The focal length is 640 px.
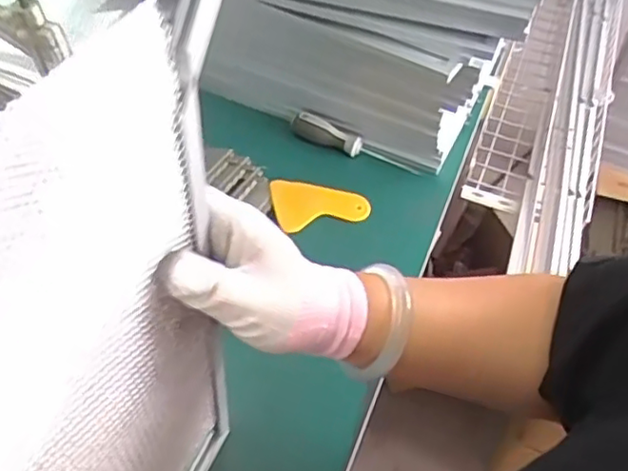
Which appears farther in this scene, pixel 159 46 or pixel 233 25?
pixel 233 25

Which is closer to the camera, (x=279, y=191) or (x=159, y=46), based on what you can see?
(x=159, y=46)

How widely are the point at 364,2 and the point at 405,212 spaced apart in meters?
0.222

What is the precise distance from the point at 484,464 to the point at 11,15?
120.1 cm

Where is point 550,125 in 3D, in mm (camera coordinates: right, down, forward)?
(387, -181, 1041)

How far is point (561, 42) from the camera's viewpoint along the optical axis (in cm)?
122.7

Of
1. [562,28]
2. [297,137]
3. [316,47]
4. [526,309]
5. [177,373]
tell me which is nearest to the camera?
[177,373]

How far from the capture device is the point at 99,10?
65.1cm

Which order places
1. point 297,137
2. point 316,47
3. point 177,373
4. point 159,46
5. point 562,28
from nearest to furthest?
point 159,46 → point 177,373 → point 316,47 → point 297,137 → point 562,28

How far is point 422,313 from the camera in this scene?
0.406m

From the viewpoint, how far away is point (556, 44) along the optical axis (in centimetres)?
121.1

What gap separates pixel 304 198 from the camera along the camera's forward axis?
2.290 ft

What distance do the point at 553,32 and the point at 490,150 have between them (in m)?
0.344

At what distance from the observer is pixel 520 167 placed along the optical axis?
1.046 meters

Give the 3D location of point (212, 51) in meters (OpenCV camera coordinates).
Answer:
(-0.116, -0.211, 0.743)

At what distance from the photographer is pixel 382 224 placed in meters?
0.683

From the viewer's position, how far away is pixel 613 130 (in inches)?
57.78

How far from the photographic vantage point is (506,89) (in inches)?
44.77

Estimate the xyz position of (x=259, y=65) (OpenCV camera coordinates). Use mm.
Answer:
(-62, -193, 729)

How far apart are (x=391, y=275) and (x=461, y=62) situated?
0.896 ft

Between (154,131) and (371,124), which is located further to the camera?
(371,124)

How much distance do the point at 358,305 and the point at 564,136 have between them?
0.757 metres

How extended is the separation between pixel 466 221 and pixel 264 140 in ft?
2.214
